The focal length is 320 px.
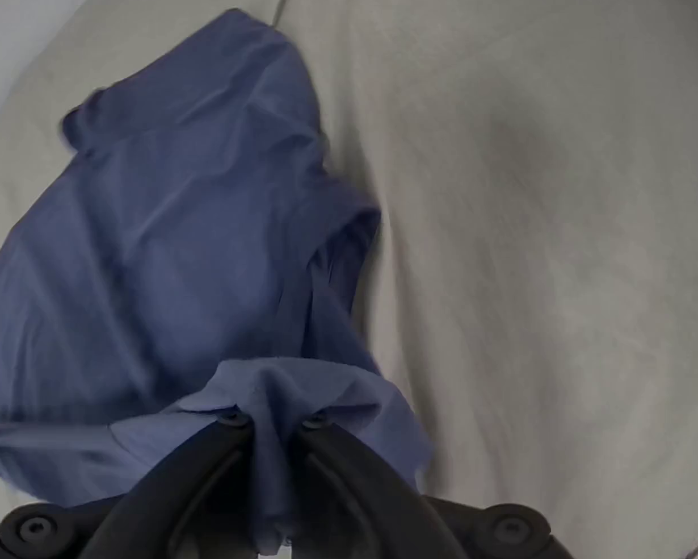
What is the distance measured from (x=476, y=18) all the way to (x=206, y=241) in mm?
223

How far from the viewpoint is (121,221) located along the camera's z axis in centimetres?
19.1

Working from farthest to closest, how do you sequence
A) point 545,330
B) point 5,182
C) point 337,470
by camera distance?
point 5,182 > point 545,330 > point 337,470

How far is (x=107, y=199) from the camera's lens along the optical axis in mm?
195

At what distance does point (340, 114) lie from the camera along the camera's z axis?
16.8 cm

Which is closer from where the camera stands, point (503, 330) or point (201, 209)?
point (503, 330)

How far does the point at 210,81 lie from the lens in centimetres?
18.4

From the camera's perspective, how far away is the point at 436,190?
0.16m

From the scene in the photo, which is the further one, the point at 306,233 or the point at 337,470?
the point at 306,233

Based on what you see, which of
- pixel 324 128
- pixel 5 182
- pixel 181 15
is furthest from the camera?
pixel 5 182

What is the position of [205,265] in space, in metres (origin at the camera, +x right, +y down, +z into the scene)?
(-0.083, -0.008, 0.175)

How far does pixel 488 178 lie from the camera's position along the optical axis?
15.0cm

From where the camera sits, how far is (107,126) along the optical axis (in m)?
0.19

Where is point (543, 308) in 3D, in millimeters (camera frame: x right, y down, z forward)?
(95, 15, 141)

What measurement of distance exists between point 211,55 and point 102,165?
0.13 m

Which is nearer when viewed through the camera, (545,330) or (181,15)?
(545,330)

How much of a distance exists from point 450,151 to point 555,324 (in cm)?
9.9

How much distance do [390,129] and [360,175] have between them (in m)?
0.03

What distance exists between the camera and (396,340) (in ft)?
0.51

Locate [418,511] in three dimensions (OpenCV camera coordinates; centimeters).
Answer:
(1.7, 4.7, 5.6)

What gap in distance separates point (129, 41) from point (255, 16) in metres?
0.20

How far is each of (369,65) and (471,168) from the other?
0.284 feet

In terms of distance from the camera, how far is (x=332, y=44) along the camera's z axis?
172 millimetres
